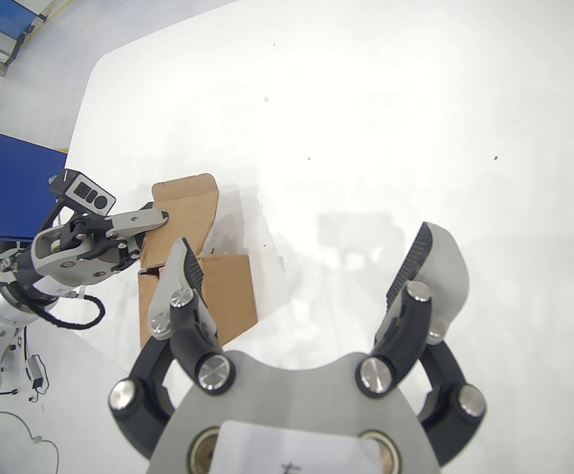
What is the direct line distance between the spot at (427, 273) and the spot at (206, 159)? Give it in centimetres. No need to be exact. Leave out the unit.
30
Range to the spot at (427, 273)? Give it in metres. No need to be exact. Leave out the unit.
0.08
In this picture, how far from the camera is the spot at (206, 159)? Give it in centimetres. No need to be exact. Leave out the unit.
30
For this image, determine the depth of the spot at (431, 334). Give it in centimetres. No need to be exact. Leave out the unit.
7
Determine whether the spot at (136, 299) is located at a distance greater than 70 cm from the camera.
No.
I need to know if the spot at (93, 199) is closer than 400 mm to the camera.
Yes.
